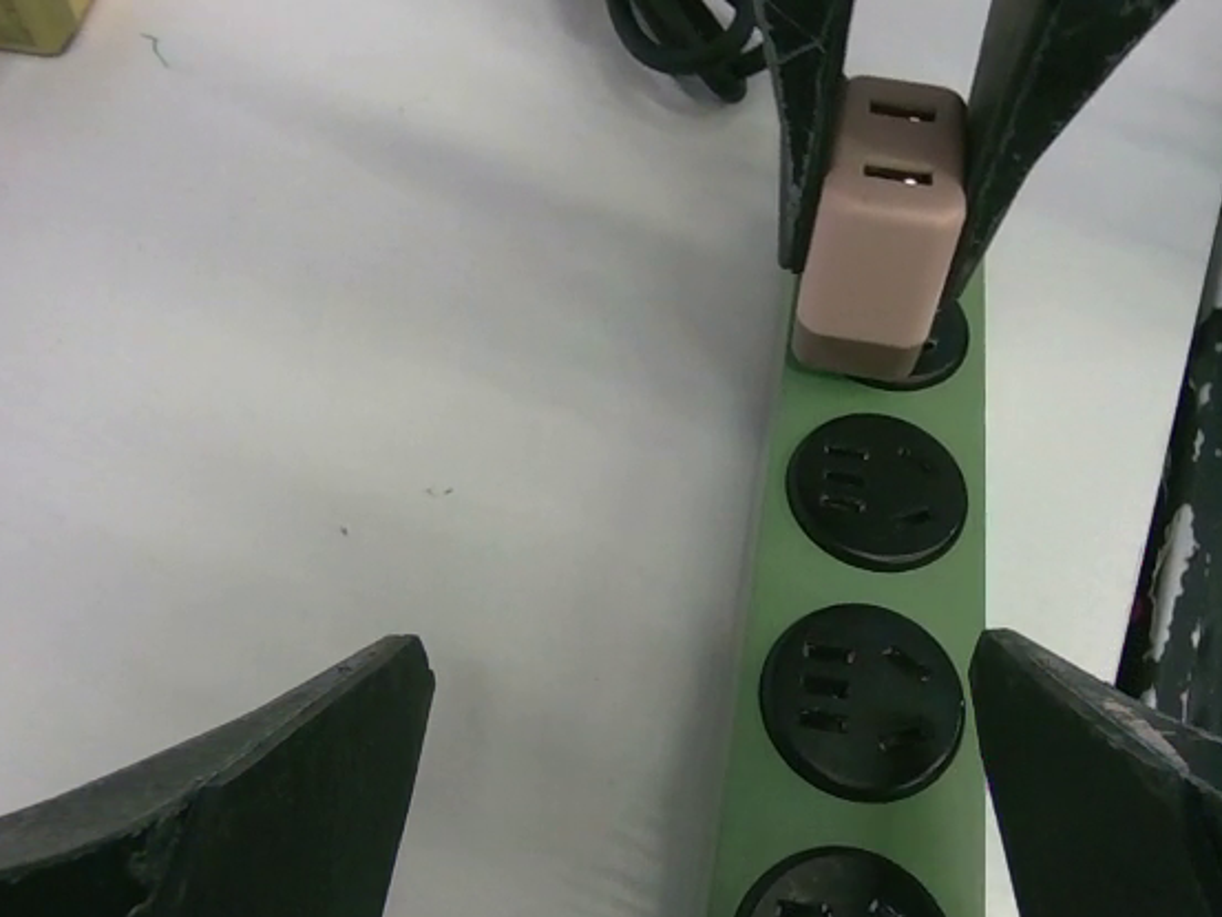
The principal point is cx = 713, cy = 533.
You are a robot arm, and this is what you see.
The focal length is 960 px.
how far is the plug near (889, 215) from the camera along each axis (x right, y down, z forward)? give three numbers in cm.
Answer: (3.1, -5.5, 16.6)
where is the unheld green strip relative to the camera? answer as x, y, z in cm, using x right, y down, z forward.
Answer: (1.1, 4.7, 15.9)
